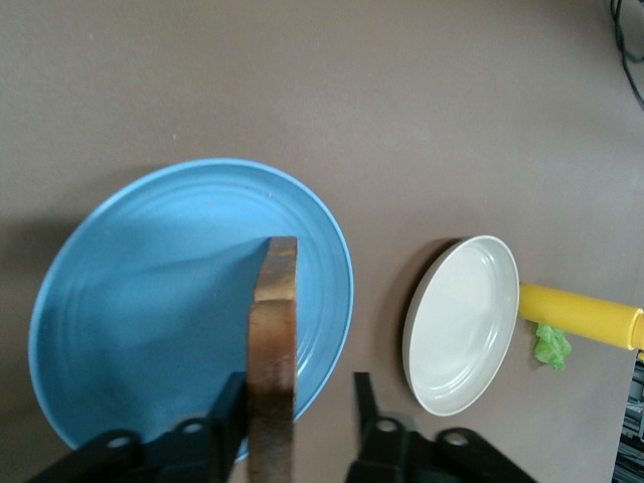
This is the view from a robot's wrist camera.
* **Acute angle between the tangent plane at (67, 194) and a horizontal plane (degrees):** 0°
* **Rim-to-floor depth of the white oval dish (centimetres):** 1.9 cm
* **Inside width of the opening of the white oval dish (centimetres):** 18.7 cm
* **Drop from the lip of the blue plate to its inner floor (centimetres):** 1.6 cm
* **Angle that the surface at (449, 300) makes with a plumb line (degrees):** 89°
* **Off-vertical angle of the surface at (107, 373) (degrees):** 82°
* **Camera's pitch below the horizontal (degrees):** 52°
